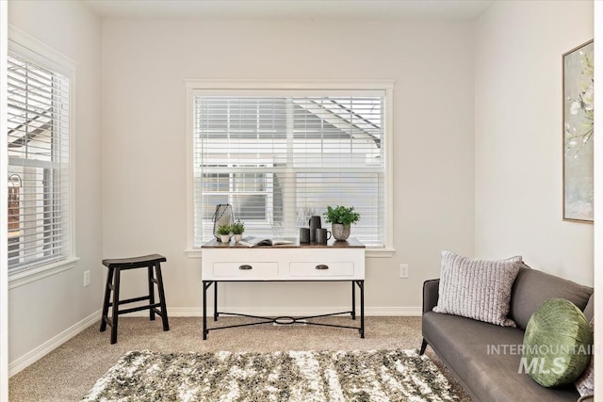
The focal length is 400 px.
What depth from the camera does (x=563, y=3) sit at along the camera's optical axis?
2439 mm

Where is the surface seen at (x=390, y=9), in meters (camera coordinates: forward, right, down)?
(3.44, 0.77, -1.65)

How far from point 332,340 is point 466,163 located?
6.57ft

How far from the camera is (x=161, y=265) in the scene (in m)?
3.68

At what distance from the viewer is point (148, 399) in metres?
2.15

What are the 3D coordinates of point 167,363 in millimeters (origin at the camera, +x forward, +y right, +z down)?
(2590, -872, 1058)

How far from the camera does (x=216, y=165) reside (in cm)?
371

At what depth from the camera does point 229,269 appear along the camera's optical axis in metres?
3.07

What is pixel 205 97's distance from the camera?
366 centimetres

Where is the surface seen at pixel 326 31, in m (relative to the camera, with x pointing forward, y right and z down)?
(3.62, 0.23, -1.54)

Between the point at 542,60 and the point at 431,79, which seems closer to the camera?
the point at 542,60

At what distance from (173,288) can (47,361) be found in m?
1.15

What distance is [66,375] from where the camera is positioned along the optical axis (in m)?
2.49

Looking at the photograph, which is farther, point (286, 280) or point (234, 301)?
point (234, 301)

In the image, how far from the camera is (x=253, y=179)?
12.2 feet

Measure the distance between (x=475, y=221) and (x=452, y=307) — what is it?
1.48 metres

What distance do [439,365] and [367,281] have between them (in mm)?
1177

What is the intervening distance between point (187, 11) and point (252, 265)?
226 cm

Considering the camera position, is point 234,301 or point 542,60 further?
point 234,301

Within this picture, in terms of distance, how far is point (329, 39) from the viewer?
11.9 ft

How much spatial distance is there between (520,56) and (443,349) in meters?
2.17
